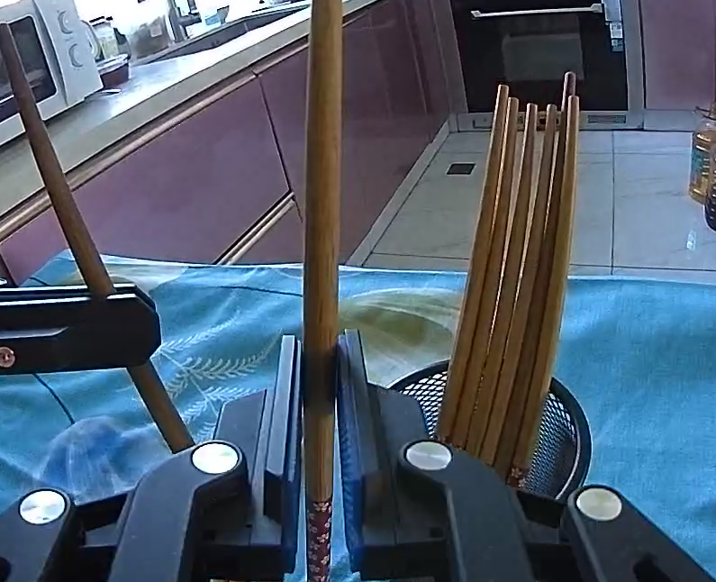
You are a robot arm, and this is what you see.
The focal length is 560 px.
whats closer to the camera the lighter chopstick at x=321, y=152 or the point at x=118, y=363 The lighter chopstick at x=321, y=152
